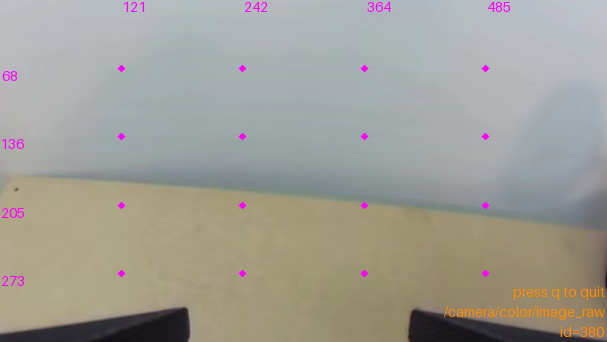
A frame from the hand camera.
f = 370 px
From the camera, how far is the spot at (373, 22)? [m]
0.375
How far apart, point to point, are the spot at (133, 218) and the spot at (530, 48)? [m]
0.540
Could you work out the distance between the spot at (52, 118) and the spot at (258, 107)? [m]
0.266
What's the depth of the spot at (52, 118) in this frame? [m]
0.396
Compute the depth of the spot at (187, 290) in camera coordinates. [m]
0.363
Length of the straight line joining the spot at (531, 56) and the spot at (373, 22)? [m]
0.219
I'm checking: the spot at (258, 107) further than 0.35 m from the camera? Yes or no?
yes
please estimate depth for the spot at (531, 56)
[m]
0.403
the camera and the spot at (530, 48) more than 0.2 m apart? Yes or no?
yes
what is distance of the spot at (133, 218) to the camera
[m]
0.420
